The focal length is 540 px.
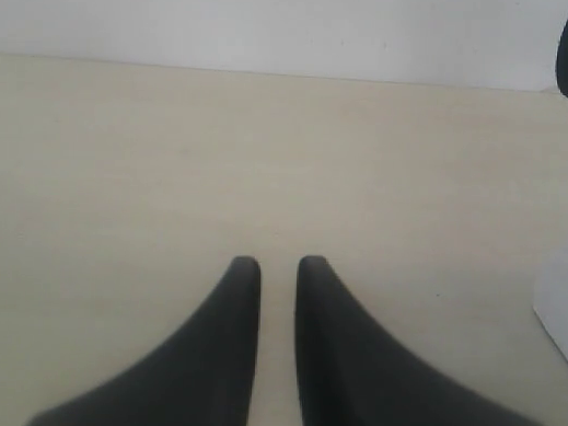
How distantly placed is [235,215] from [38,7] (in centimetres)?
38.5

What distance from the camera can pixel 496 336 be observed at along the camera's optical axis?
0.359 m

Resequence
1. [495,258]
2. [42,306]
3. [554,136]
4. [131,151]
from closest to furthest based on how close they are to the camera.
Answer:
[42,306], [495,258], [131,151], [554,136]

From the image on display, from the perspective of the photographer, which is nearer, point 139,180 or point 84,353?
point 84,353

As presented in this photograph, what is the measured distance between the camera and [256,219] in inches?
17.16

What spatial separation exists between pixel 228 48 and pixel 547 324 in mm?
466

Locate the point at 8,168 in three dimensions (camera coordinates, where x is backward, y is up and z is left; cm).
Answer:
(-46.7, 3.9, 23.7)

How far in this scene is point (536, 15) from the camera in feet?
2.057

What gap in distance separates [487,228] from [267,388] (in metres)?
0.242

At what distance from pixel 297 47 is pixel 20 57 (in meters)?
0.340

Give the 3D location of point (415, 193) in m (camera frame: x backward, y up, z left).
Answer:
(-0.488, 0.018, -0.119)

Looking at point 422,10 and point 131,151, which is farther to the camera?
point 422,10

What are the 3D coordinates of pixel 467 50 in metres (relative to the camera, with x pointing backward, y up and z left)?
(-0.657, 0.201, -0.228)

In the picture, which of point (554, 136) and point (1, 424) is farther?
point (554, 136)

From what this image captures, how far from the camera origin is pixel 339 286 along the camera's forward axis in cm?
10.0

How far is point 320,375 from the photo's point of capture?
0.082 m

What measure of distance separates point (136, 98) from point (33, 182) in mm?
178

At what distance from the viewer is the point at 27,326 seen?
1.106 feet

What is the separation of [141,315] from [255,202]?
0.144 m

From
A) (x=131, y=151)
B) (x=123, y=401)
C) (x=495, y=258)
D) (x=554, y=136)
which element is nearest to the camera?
(x=123, y=401)

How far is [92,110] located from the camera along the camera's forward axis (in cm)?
56.1

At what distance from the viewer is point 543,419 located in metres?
0.313

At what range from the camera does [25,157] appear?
1.578 feet
